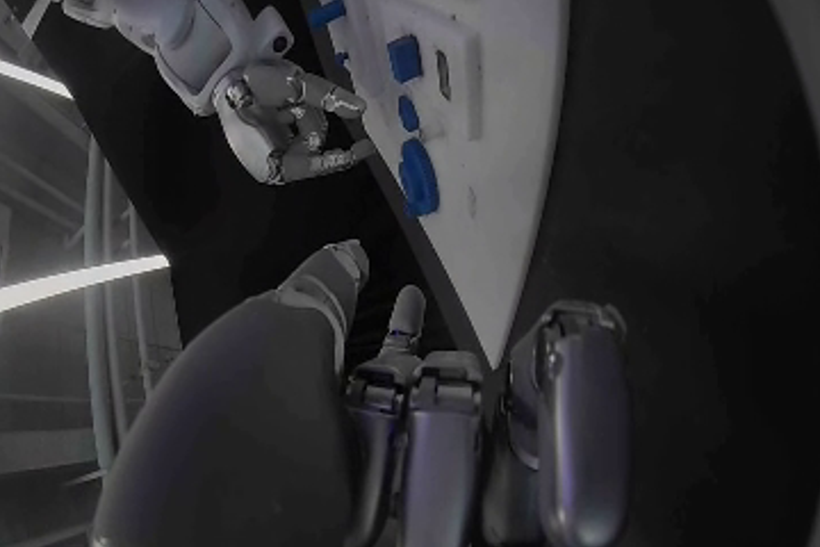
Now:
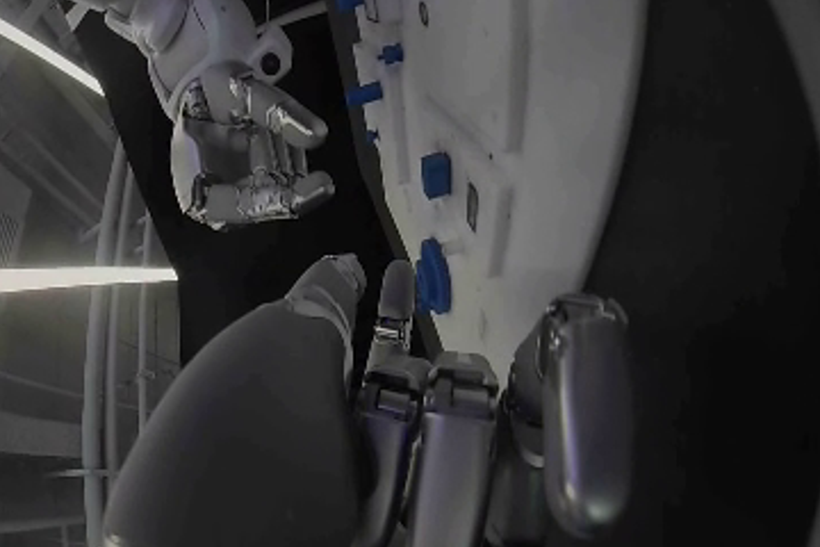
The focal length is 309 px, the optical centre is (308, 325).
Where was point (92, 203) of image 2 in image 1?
[73, 208]
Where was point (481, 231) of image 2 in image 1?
[456, 94]
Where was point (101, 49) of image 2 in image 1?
[62, 49]
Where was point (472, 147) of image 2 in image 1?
[435, 16]
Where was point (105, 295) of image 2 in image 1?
[99, 294]
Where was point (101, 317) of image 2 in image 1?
[98, 318]
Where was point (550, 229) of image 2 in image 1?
[519, 58]
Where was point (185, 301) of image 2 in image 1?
[179, 287]
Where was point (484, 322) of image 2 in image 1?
[473, 200]
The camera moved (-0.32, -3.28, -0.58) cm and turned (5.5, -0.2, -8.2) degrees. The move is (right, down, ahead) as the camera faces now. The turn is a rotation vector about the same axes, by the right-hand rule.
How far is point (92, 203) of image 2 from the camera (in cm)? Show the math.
In image 1: (73, 208)
Lens distortion: too large to triangulate
Depth by eye ≈ 254.3 cm
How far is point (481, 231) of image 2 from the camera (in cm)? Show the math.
In image 1: (456, 94)
Lens distortion: too large to triangulate
Depth by eye ≈ 15.4 cm
